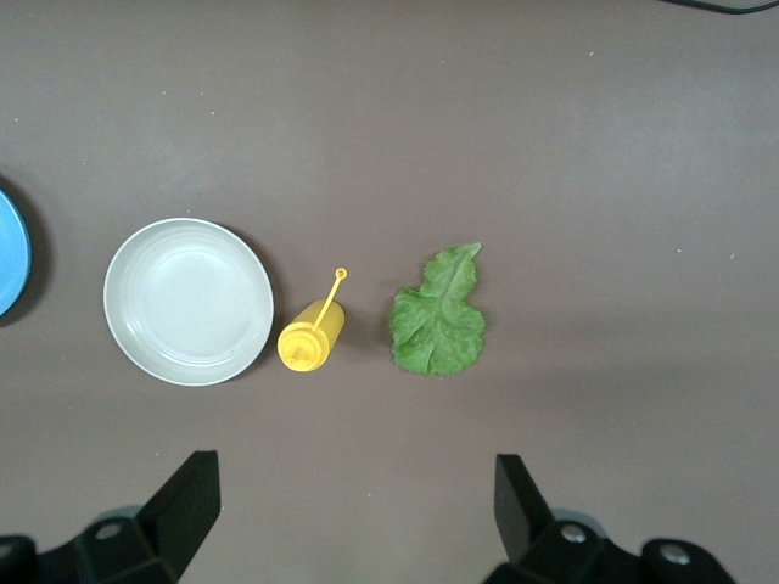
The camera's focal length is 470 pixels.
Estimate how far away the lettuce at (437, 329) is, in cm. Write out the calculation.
Real span ≈ 14.0 cm
Endpoints: (434, 258), (439, 373)
Apparent span = sqrt((439 - 434)^2 + (373 - 258)^2) = 115 px
Distance = focal length * real span / apparent span = 470 * 14.0 / 115 = 57.2 cm
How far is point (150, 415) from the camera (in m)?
0.592
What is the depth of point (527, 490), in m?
0.123
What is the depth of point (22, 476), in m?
0.607
